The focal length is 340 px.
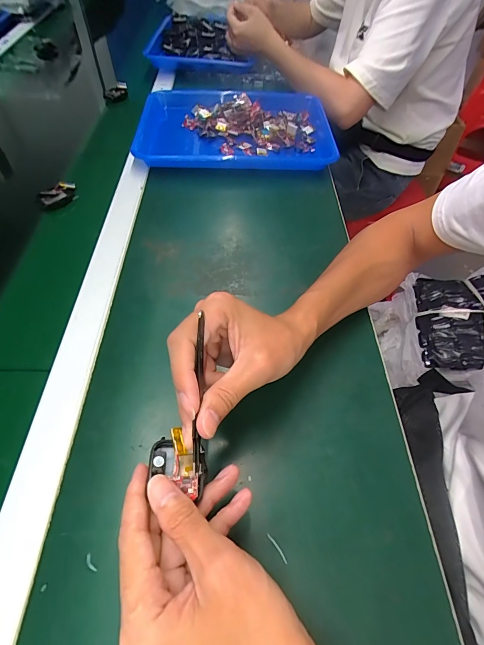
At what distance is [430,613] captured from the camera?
0.245m

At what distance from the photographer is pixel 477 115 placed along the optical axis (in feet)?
4.384

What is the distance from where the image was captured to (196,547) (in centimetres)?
18.4

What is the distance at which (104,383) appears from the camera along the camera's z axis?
13.12 inches

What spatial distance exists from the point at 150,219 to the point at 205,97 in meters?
0.356

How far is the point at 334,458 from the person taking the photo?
299mm

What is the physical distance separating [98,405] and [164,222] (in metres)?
0.278

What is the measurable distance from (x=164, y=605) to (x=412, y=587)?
193mm

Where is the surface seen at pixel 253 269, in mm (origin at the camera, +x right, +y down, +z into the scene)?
(14, -67, 431)

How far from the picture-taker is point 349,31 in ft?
2.714

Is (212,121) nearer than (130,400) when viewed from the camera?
No

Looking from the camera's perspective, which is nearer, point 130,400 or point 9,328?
point 130,400

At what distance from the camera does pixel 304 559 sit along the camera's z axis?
0.841 ft

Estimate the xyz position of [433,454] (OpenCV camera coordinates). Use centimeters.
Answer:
(22.0, 15.1, 39.2)

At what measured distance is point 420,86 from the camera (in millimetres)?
721

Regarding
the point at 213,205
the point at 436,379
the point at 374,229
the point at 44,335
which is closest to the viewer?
the point at 374,229

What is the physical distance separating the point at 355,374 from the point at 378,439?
64mm

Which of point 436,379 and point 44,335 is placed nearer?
point 436,379

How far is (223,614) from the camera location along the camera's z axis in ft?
0.544

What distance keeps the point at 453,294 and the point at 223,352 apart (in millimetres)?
743

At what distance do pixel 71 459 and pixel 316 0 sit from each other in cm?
116.6

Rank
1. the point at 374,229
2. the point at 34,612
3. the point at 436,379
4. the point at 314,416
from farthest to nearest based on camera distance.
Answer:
the point at 436,379 → the point at 374,229 → the point at 314,416 → the point at 34,612

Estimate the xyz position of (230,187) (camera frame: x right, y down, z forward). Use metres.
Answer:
(-0.019, -0.215, 0.543)
